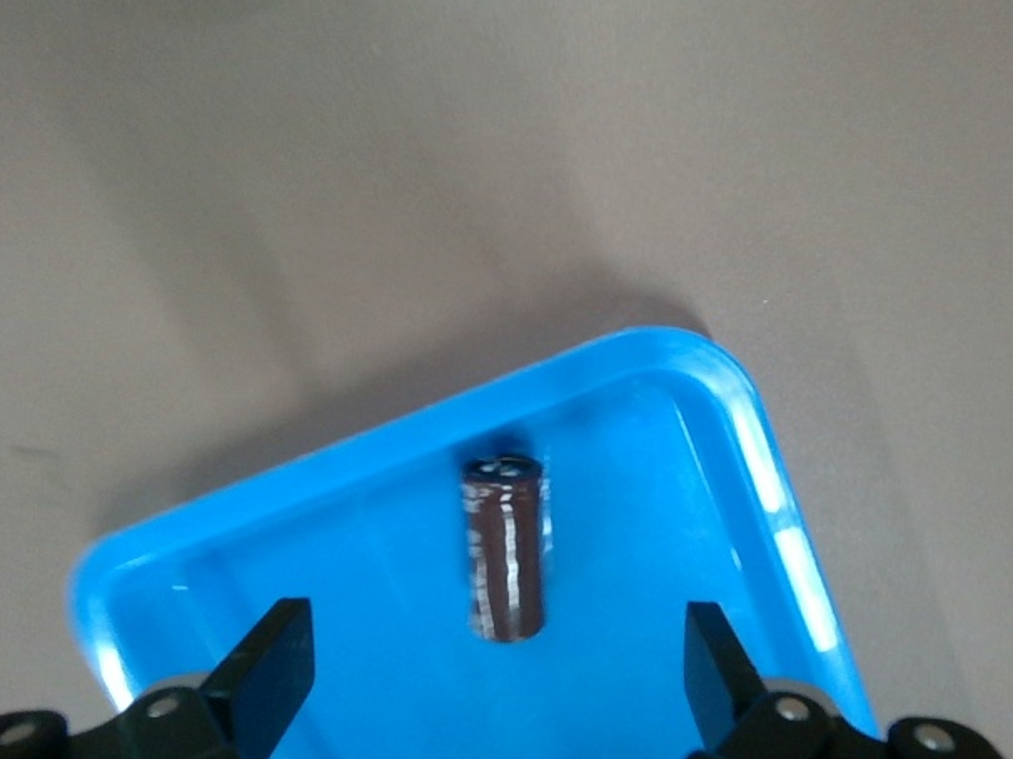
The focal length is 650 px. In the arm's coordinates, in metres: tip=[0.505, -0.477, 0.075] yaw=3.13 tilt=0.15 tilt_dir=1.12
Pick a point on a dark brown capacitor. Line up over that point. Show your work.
Dark brown capacitor: pixel (503, 546)
Going straight down, the gripper lands at: (519, 541)
Gap right in the picture: about -0.005 m
Gap up in the picture: about -0.001 m
Picture right, in the arm's axes = (cos(yaw), sin(yaw)) = (cos(3.13), sin(3.13)) = (-1.000, 0.012)
Picture up, in the arm's axes = (-sin(yaw), cos(yaw)) = (-0.012, -1.000)
Move = gap right * picture right + gap up * picture up = -0.005 * (-1.000, 0.012) + (-0.001) * (-0.012, -1.000) = (0.005, 0.001) m
Goal = tip + move = (0.505, -0.477) + (0.005, 0.001) = (0.510, -0.476) m
Length of the move = sqrt(0.005^2 + 0.001^2) = 0.005 m
Lined up already (within 0.02 m)? 0.005 < 0.02, so yes
